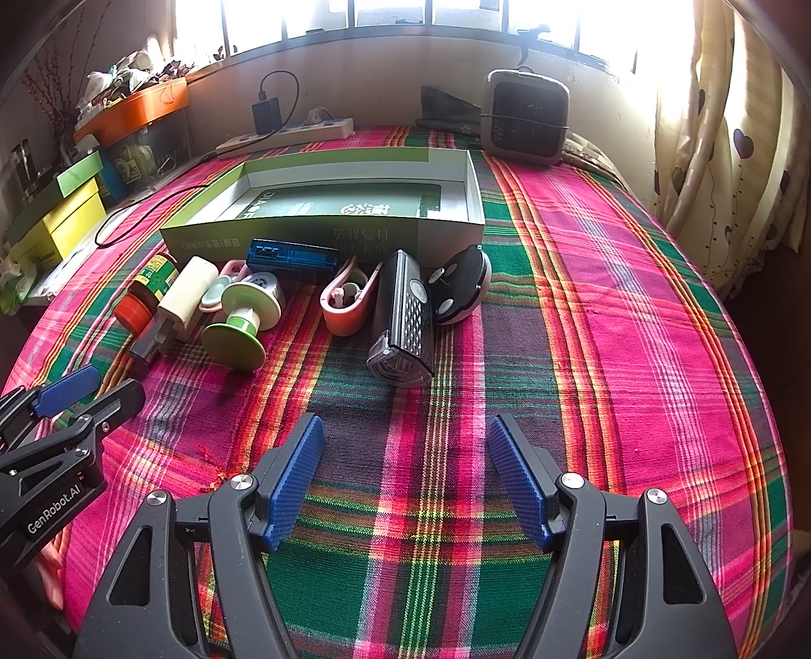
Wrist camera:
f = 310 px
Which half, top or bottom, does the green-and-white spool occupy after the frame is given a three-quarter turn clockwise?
bottom

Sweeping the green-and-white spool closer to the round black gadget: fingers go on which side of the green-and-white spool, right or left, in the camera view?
left

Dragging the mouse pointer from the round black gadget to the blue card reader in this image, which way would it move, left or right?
left

